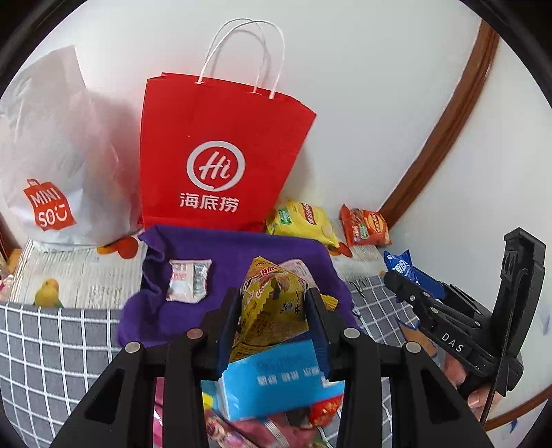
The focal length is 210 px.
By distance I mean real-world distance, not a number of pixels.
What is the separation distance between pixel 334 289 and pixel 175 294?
0.270 meters

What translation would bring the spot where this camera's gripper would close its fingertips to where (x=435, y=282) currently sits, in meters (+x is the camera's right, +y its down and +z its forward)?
(0.179, 0.013, 0.049)

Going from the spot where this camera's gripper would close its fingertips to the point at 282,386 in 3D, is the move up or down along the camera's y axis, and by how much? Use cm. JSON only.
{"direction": "down", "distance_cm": 13.0}

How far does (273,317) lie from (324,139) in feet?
1.383

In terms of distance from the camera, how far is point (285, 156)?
0.295m

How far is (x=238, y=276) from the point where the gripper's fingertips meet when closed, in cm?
22.9

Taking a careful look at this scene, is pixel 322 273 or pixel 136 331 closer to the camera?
pixel 136 331

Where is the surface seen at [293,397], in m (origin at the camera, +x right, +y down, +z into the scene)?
(0.024, 0.179, 0.191)

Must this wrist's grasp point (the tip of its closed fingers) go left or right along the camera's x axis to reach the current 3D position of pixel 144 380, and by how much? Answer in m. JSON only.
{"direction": "left", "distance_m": 0.044}

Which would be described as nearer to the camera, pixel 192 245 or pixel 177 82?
pixel 177 82

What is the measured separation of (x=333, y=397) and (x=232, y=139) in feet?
1.193

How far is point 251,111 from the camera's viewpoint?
23.4 cm

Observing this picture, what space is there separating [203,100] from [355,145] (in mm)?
371

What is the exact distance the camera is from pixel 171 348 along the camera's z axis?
63mm

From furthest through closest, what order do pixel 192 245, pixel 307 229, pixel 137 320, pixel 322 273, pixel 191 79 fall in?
pixel 307 229, pixel 322 273, pixel 192 245, pixel 191 79, pixel 137 320

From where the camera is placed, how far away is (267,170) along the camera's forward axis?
0.309 m

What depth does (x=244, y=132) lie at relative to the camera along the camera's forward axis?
10.05 inches

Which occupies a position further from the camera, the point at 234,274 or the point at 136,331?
the point at 234,274

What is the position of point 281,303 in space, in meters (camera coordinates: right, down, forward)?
(0.004, 0.030, 0.095)

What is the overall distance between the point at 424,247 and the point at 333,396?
1.808 ft

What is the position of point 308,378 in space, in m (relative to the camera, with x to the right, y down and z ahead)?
(0.044, 0.166, 0.211)

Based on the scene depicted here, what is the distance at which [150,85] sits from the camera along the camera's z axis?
0.167 m

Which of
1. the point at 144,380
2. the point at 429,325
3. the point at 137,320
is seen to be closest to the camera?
the point at 144,380

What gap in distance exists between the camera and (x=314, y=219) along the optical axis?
489 millimetres

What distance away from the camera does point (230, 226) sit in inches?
14.73

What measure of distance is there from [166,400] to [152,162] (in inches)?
11.43

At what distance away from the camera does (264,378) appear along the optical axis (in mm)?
197
